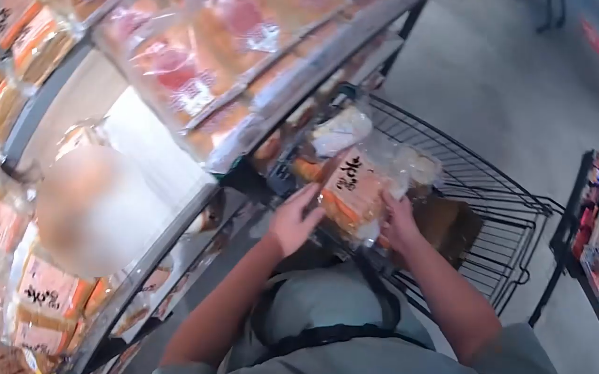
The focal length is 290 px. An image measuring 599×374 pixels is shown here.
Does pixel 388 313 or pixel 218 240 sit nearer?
pixel 388 313

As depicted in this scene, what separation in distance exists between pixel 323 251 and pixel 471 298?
117.3cm

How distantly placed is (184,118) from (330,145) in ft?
1.283

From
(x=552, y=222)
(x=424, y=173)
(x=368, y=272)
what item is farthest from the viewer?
(x=552, y=222)

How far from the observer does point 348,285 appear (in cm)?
43.9

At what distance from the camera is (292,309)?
1.272ft

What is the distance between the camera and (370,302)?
39.5 cm

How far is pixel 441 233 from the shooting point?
816 mm

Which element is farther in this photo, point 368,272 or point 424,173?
point 424,173

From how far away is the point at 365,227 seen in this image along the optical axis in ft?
2.062

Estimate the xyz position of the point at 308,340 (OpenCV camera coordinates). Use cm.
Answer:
(0.9, 19.0, 32.2)

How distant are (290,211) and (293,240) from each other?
0.187 ft

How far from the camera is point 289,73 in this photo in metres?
0.557

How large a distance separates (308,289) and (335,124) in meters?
0.459

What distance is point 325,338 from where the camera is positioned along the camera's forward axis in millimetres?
317

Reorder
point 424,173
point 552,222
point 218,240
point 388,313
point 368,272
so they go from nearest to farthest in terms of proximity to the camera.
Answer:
point 388,313 < point 368,272 < point 424,173 < point 218,240 < point 552,222

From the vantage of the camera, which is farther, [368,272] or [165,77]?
[368,272]

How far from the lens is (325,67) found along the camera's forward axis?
2.134 feet

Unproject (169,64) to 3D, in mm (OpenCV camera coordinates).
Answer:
(-211, -197, 402)

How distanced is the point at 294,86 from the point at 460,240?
2.149ft

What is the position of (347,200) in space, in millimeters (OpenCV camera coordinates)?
(109, 30, 650)

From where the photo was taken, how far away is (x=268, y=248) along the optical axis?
0.478 m

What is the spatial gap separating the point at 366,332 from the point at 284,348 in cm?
10.8
